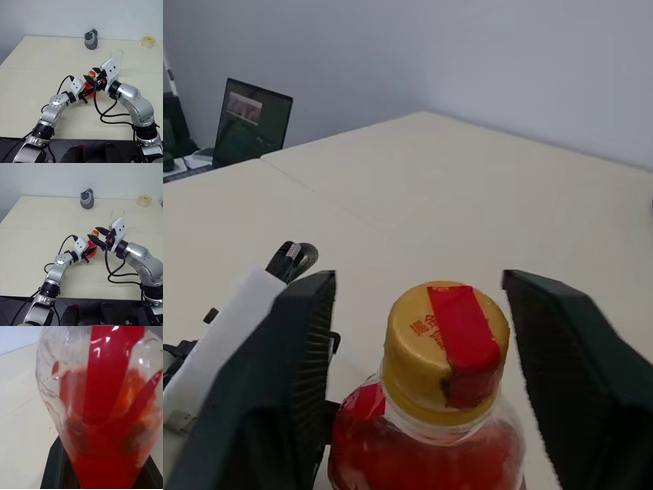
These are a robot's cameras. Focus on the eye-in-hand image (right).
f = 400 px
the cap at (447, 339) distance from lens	0.081 metres.
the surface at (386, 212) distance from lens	0.493 metres.
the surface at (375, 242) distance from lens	0.436 metres.
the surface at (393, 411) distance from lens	0.093 metres.
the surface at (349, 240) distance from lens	0.441 metres.
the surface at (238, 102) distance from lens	0.902 metres.
